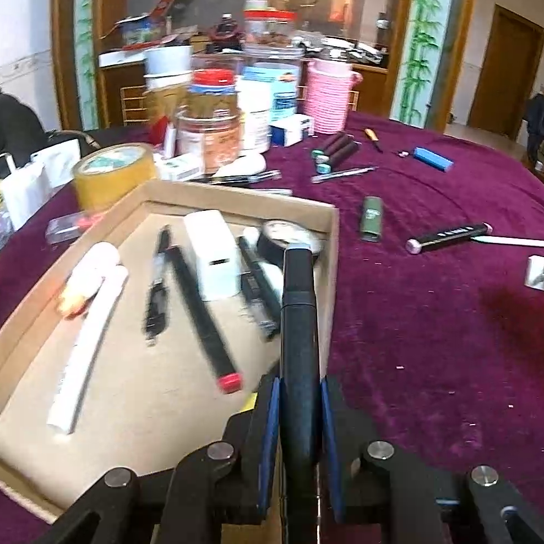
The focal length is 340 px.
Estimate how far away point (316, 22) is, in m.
1.06
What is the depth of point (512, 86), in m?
3.50
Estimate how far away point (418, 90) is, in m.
1.23
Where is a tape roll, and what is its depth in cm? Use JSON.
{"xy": [115, 175], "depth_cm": 31.3}
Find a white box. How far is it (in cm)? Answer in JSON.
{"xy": [212, 254], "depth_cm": 22.7}
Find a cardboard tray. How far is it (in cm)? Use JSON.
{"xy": [27, 332], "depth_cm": 18.5}
